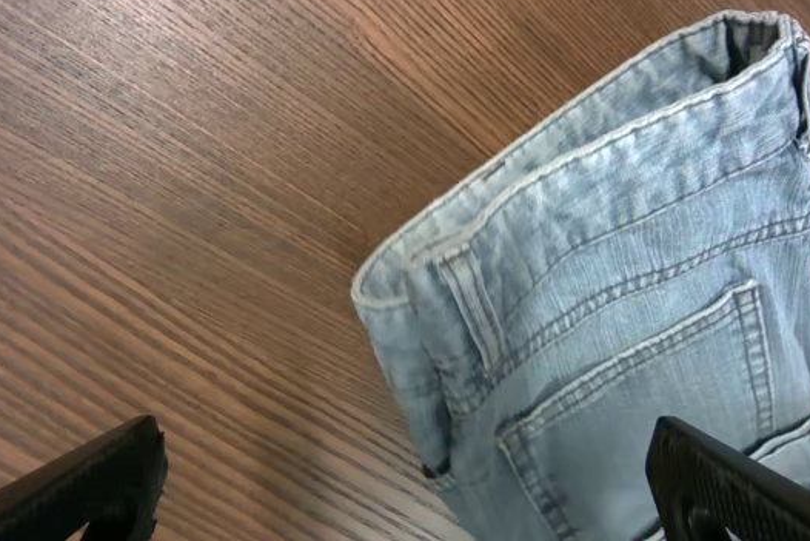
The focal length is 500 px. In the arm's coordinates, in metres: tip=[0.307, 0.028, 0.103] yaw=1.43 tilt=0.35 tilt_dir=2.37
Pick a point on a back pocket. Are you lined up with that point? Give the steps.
Back pocket: pixel (641, 403)
Going straight down, the gripper lands at: (350, 302)
Error right in the picture ≈ 0.130 m
Error up in the picture ≈ -0.051 m
Picture right, in the arm's axes = (cos(yaw), sin(yaw)) = (cos(1.43), sin(1.43)) = (0.140, 0.990)
Picture up, in the arm's axes = (-sin(yaw), cos(yaw)) = (-0.990, 0.140)
Move = error right × picture right + error up × picture up = 0.130 × (0.140, 0.990) + (-0.051) × (-0.990, 0.140) = (0.069, 0.122) m
New position = tip + move = (0.307, 0.028) + (0.069, 0.122) = (0.376, 0.150) m
Length of the move = √(0.069² + 0.122²) = 0.140 m
Lined up (within 0.02 m)? 0.140 ≥ 0.02, so no
